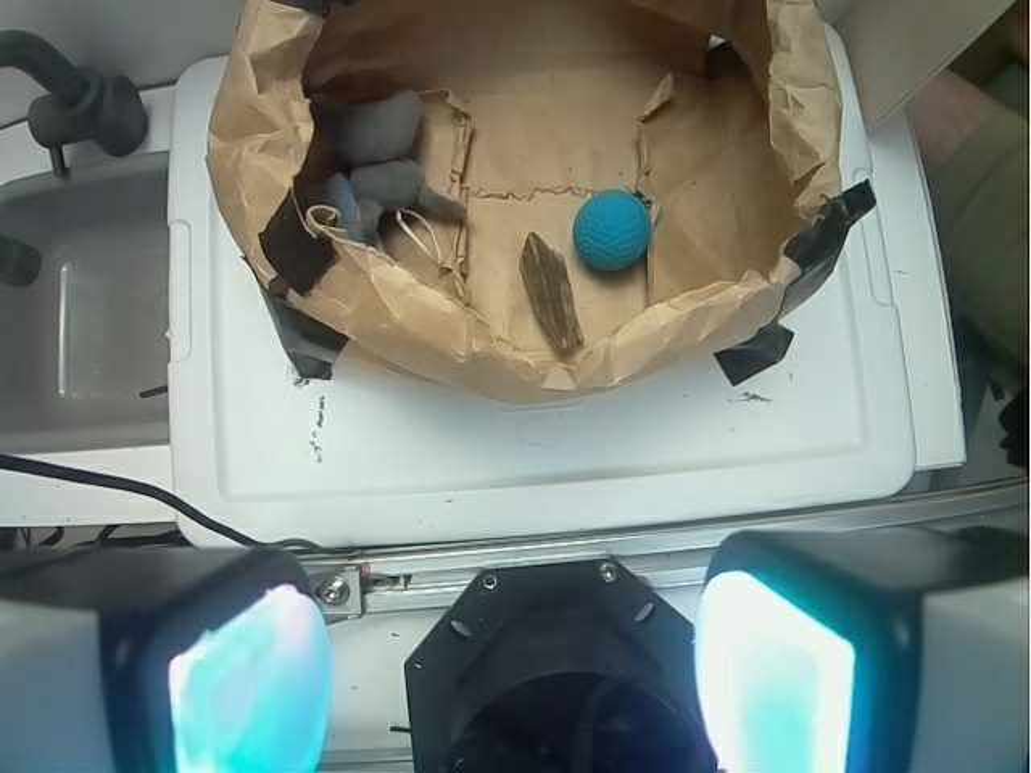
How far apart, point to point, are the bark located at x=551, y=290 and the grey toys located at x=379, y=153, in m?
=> 0.113 meters
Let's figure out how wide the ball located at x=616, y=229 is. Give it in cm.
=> 4.0 centimeters
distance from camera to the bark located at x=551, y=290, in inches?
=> 11.0 inches
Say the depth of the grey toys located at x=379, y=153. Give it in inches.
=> 10.5 inches
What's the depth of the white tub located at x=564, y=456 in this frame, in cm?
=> 28.7 centimeters
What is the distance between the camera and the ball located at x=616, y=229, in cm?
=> 26.2 centimeters
